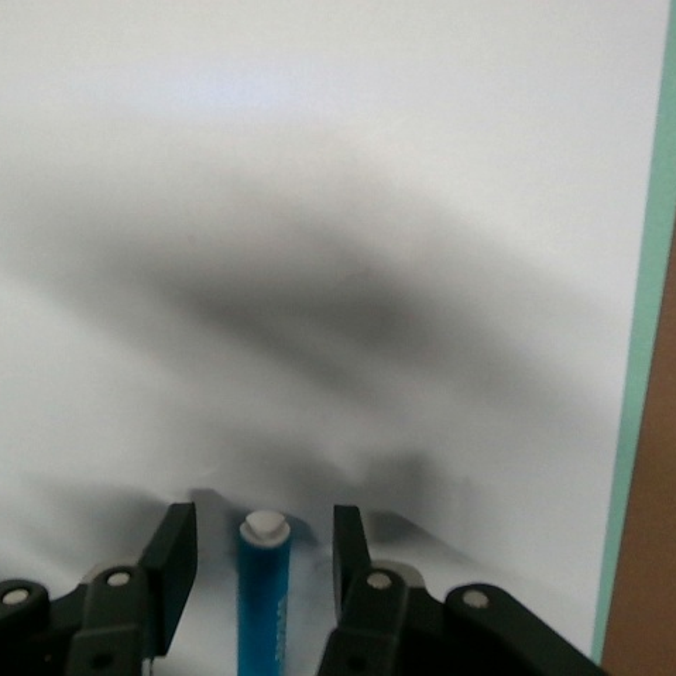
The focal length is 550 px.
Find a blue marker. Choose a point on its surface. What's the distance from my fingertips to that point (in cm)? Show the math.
Where the fingertips would meet: at (268, 538), depth ≈ 16.4 cm
Blue marker: at (266, 599), depth ≈ 16.1 cm
Ahead = object depth - fingertip depth = 16.1 - 16.4 = -0.3 cm
Right of the fingertips ≈ 0.0 cm
Down from the fingertips ≈ 1.7 cm
Distance = √(ahead² + right² + down²) = √((-0.3)² + 0.0² + 1.7²) = 1.7 cm
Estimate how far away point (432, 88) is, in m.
0.143
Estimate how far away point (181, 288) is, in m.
0.158
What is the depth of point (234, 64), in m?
0.145
